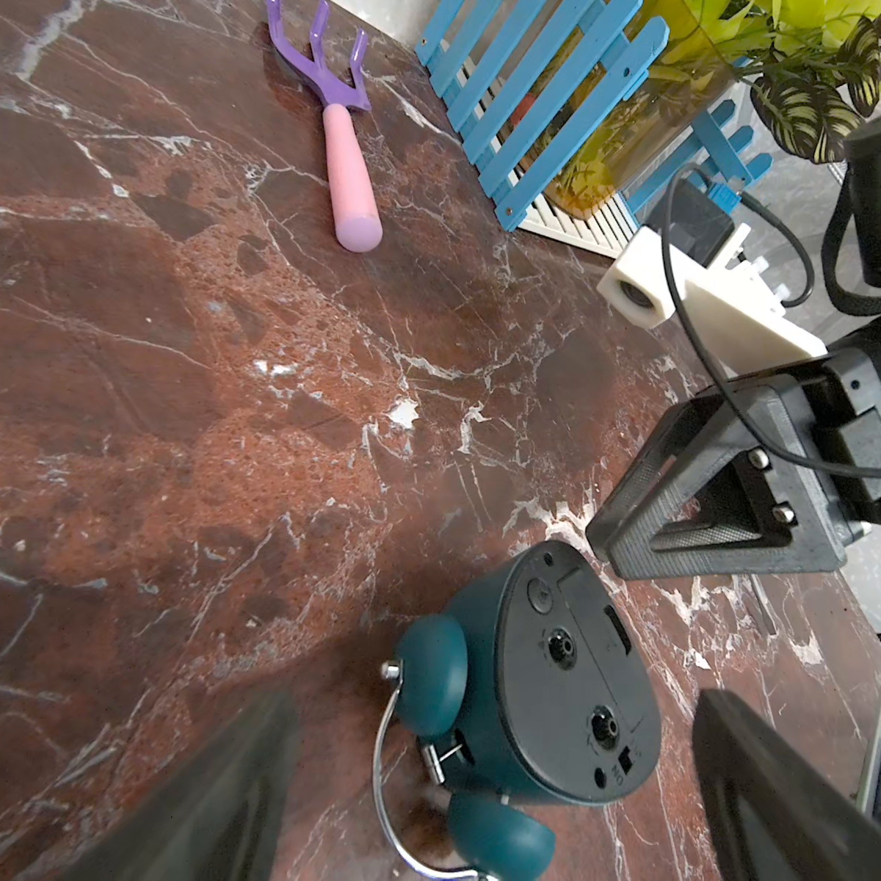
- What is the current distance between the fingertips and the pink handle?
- It measures 268 mm.
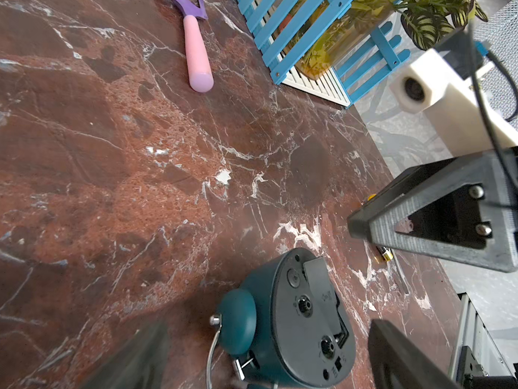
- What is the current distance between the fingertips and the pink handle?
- It measures 265 mm.
